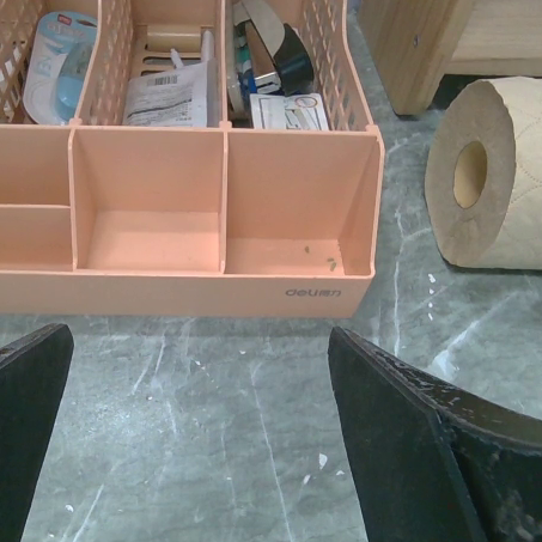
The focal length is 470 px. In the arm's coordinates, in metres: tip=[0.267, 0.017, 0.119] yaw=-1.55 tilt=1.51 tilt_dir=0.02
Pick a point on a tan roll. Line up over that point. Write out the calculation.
Tan roll: at (163, 37)
Going straight down, the gripper lands at: (212, 448)
Offset right in the image ≈ -0.052 m
Offset up in the image ≈ 0.360 m
Image right, in the arm's axes = (cos(yaw), sin(yaw)) = (cos(-1.55), sin(-1.55)) = (0.021, -1.000)
Image up, in the arm's axes = (-sin(yaw), cos(yaw)) = (1.000, 0.021)
Move = offset right · image right + offset up · image up = -0.052 · (0.021, -1.000) + 0.360 · (1.000, 0.021) = (0.359, 0.060) m
Target = tip + move = (0.267, 0.017) + (0.359, 0.060) = (0.626, 0.077) m
Length of the move = √(0.359² + 0.060²) = 0.364 m
Lined up to begin with (within 0.02 m)? 0.364 ≥ 0.02, so no
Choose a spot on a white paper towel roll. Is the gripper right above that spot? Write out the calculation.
White paper towel roll: at (513, 163)
Going straight down, the gripper lands at: (212, 448)
Offset right in the image ≈ 0.148 m
Offset up in the image ≈ 0.116 m
Image right, in the arm's axes = (cos(yaw), sin(yaw)) = (cos(-1.55), sin(-1.55)) = (0.021, -1.000)
Image up, in the arm's axes = (-sin(yaw), cos(yaw)) = (1.000, 0.021)
Move = offset right · image right + offset up · image up = 0.148 · (0.021, -1.000) + 0.116 · (1.000, 0.021) = (0.119, -0.146) m
Target = tip + move = (0.267, 0.017) + (0.119, -0.146) = (0.386, -0.129) m
Length of the move = √(0.119² + (-0.146)²) = 0.188 m
Lined up (within 0.02 m)? 0.188 ≥ 0.02, so no
